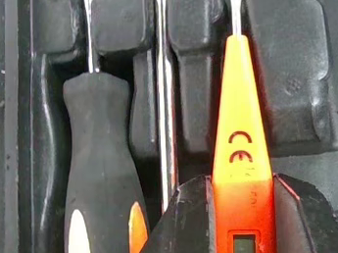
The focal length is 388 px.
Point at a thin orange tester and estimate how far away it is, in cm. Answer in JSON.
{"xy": [241, 226], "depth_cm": 9.4}
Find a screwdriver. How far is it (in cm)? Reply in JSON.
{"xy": [97, 236], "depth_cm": 10.3}
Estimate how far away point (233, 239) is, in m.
0.094
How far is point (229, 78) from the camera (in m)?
0.102
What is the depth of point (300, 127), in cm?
10.1
